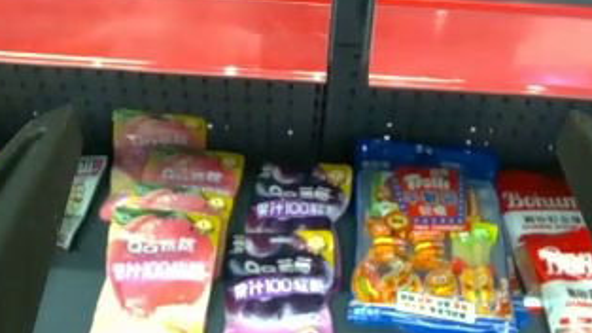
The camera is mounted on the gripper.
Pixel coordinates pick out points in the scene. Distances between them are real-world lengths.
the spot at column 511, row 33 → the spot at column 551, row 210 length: 48cm
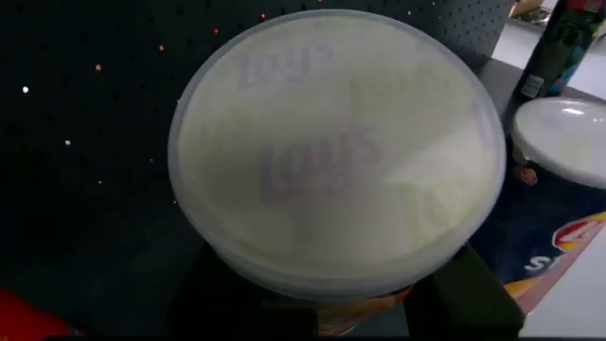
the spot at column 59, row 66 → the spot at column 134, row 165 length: 11cm
